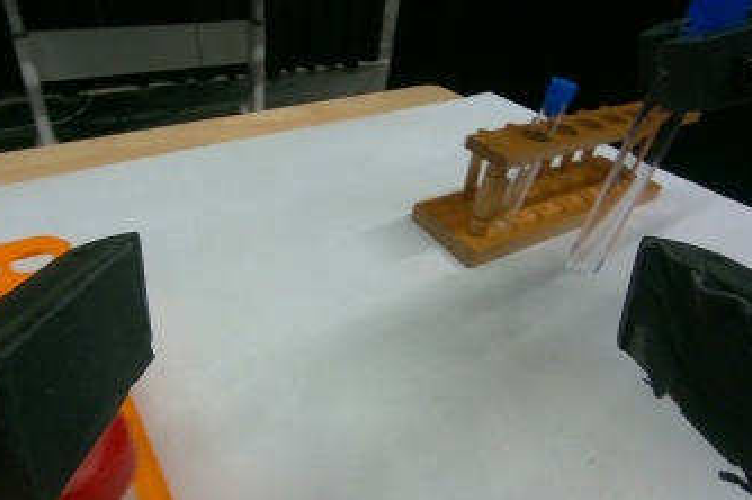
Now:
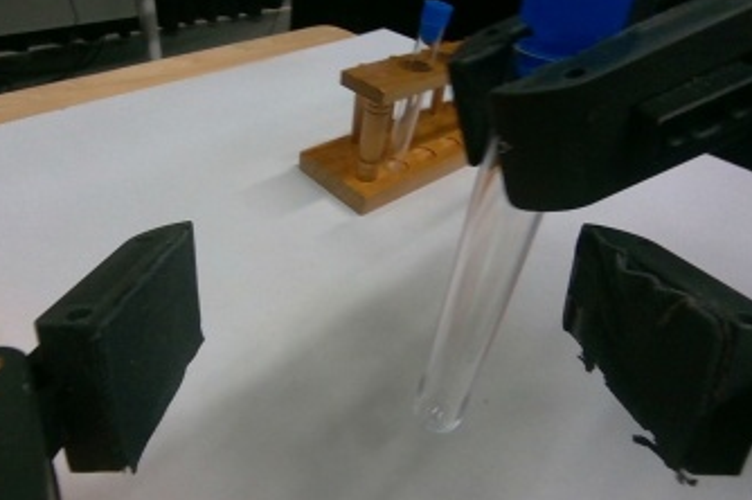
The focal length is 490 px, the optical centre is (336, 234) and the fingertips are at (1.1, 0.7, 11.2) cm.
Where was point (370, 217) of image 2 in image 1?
[477, 270]
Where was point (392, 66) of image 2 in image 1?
[514, 135]
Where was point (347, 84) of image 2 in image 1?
[471, 147]
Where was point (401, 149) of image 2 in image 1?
[511, 210]
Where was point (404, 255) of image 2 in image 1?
[509, 310]
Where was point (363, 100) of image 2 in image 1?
[482, 162]
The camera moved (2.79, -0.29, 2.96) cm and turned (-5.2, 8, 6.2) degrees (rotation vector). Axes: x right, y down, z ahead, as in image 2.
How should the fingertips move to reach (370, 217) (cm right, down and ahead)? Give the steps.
Same point in image 1: (477, 270)
Lens distortion: small
With the camera's turn undone = (477, 270) rotated by (5.2, -8, -6.2) degrees = (406, 214)
Shift in x = 406 - 370 = 36 px
Pixels from centre = 406 - 336 = 70 px
Depth = (focal length * move right - pixels from centre * move ahead) / shift = (490 * 2.79 - 70 * 2.96) / 36 = (1367.1 - 207.2) / 36 = 1159.9 / 36 = 32.2 cm
Right of the camera = (x - centre x) * depth / focal length = (370 - 336) * 32.2 / 490 = 2.2 cm
Down from the camera = (y - centre y) * depth / focal length = (217 - 234) * 32.2 / 490 = -1.1 cm
Offset = (right, down, depth) - fingertips = (2.2, -1.1, 32.2) - (1.1, 0.7, 11.2) = (1.1, -1.8, 21.0) cm
Between the fingers? no
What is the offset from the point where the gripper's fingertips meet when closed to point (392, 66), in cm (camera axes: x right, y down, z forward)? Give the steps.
Same point in image 1: (514, 135)
Lens distortion: small
With the camera's turn undone = (514, 135) rotated by (5.2, -8, -6.2) degrees = (429, 78)
Shift in x = 429 - 392 = 37 px
Pixels from centre = 429 - 336 = 93 px
Depth = (focal length * move right - pixels from centre * move ahead) / shift = (490 * 2.79 - 93 * 2.96) / 37 = (1367.1 - 275.28) / 37 = 1091.82 / 37 = 29.5 cm
Right of the camera = (x - centre x) * depth / focal length = (392 - 336) * 29.5 / 490 = 3.4 cm
Down from the camera = (y - centre y) * depth / focal length = (66 - 234) * 29.5 / 490 = -10.1 cm
Offset = (right, down, depth) - fingertips = (3.4, -10.1, 29.5) - (1.1, 0.7, 11.2) = (2.3, -10.8, 18.3) cm
Between the fingers? no
